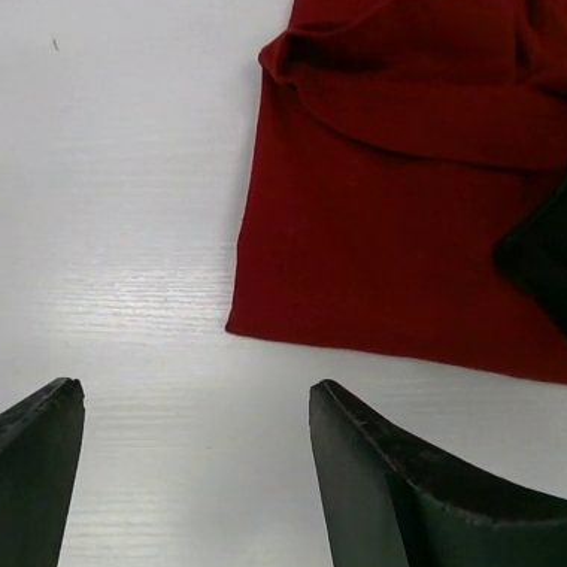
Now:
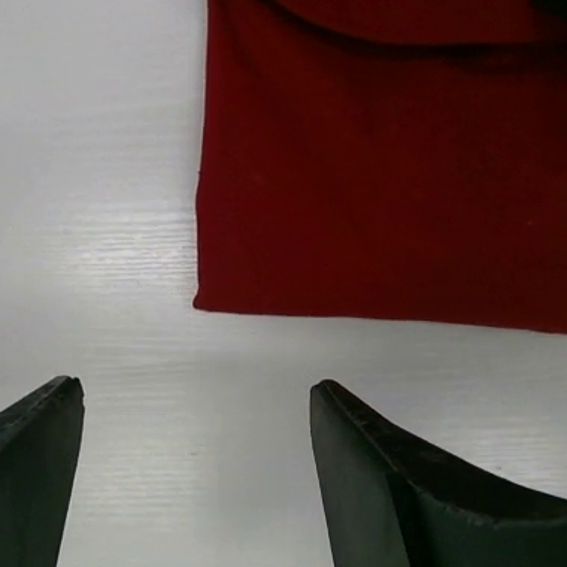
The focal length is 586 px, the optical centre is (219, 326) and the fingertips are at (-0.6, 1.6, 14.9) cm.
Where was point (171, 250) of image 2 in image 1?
[204, 286]
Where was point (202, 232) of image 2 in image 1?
[240, 268]
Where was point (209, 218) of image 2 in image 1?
[248, 259]
